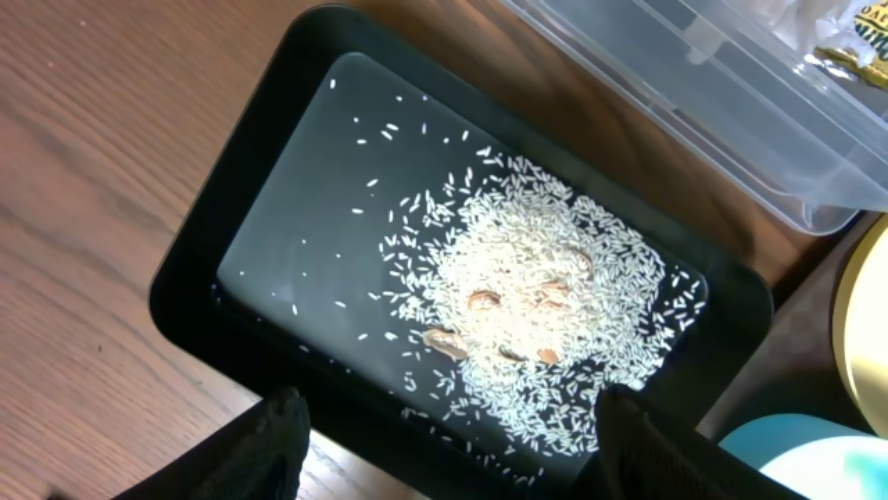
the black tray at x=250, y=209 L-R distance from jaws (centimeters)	left by 11.2
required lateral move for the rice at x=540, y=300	right
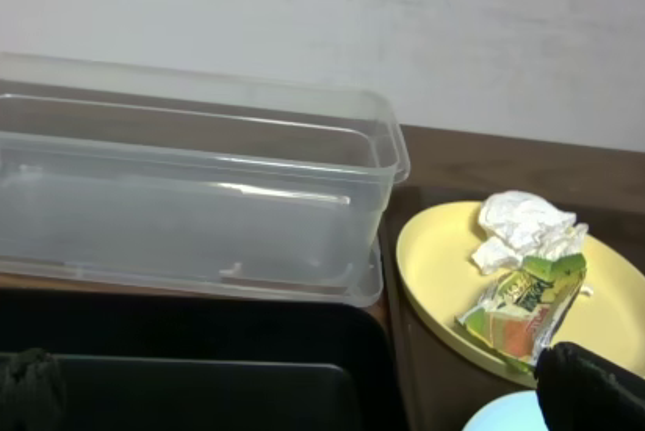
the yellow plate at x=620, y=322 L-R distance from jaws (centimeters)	right by 22.8
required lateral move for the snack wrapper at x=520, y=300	right
